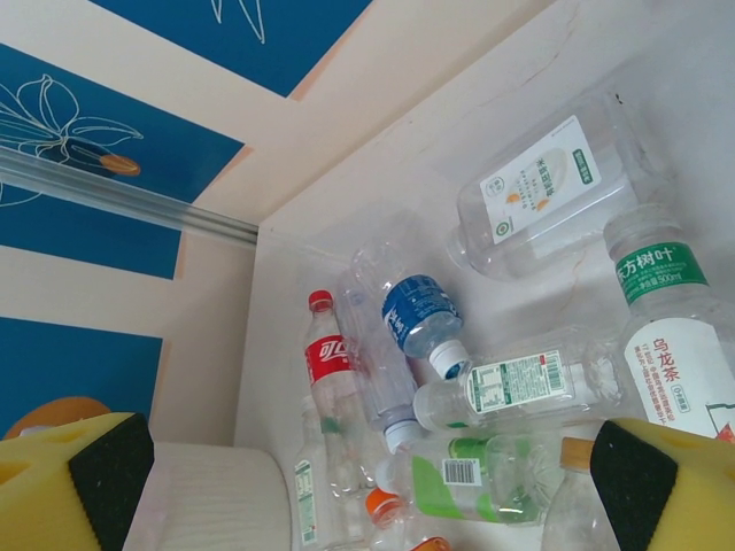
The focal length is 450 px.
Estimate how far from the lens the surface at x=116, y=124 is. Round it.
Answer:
Around 62cm.
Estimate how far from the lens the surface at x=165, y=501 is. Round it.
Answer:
Around 48cm.
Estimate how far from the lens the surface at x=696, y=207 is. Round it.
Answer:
Around 28cm.
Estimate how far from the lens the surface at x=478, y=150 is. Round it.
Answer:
Around 45cm.
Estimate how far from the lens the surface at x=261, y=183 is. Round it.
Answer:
Around 75cm.
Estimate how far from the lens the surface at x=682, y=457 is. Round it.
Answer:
Around 7cm.
